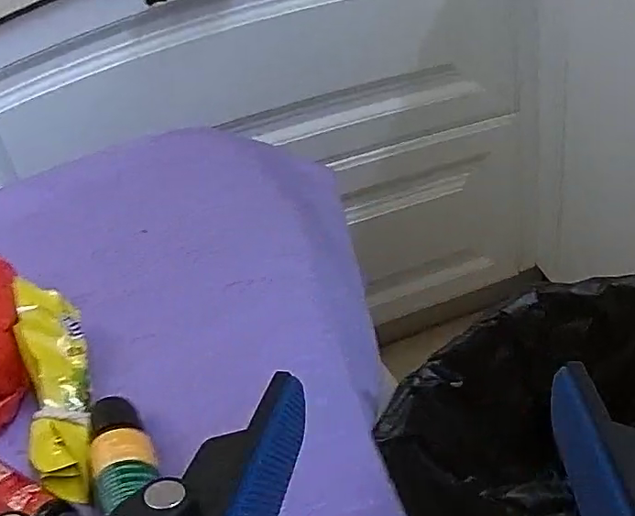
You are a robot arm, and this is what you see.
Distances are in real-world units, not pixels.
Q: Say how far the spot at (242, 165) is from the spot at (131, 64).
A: 0.351 m.
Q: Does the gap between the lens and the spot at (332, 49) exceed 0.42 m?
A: Yes.
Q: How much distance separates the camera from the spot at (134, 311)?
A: 0.244 m.
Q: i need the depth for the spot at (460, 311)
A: 0.962 m.
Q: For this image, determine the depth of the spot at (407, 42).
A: 0.655 m.
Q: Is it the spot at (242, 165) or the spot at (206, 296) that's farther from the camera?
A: The spot at (242, 165).
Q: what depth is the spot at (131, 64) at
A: 0.599 m.
